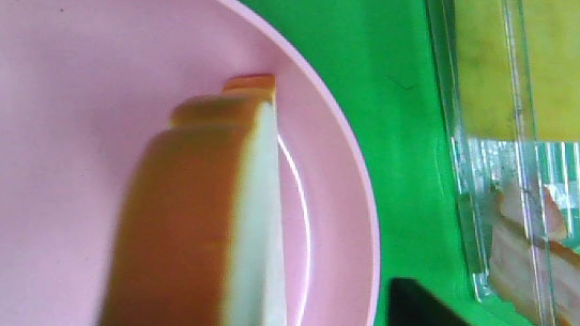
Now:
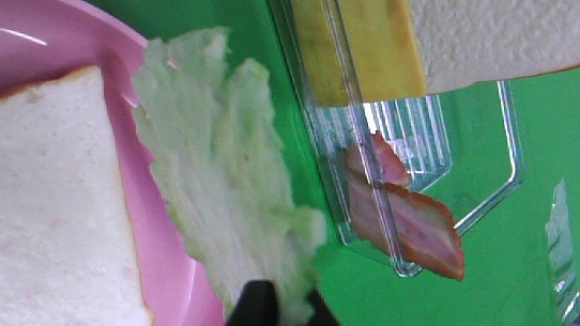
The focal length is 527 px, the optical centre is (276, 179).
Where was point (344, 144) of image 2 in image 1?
[498, 185]
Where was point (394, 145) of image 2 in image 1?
[553, 191]
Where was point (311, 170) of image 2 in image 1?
[449, 208]
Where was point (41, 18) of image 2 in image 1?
[179, 11]
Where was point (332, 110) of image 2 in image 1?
[490, 144]
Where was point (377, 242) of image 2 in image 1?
[523, 307]
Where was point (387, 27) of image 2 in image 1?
out of view
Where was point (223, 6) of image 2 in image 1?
[375, 11]
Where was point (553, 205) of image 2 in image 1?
out of view
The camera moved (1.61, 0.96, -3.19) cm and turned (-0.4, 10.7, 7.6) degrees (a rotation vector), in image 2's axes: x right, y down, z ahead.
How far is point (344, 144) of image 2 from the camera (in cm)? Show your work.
Same point in image 1: (498, 185)
Lens distortion: small
Corrected for the turn = (498, 185) rotated by (0.4, -10.7, -7.6) degrees = (388, 160)
Shift in x = 388 - 344 = 44 px
Pixels from centre = 388 - 276 = 112 px
Depth = (focal length * move right - pixels from centre * move ahead) / shift = (527 * 1.61 - 112 * (-3.19)) / 44 = (848.47 - (-357.28)) / 44 = 1205.75 / 44 = 27.4 cm
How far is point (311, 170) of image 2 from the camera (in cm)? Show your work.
Same point in image 1: (449, 208)
Lens distortion: small
Corrected for the turn = (449, 208) rotated by (0.4, -10.7, -7.6) degrees = (347, 187)
Shift in x = 347 - 311 = 36 px
Pixels from centre = 347 - 276 = 71 px
Depth = (focal length * move right - pixels from centre * move ahead) / shift = (527 * 1.61 - 71 * (-3.19)) / 36 = (848.47 - (-226.49)) / 36 = 1074.96 / 36 = 29.9 cm
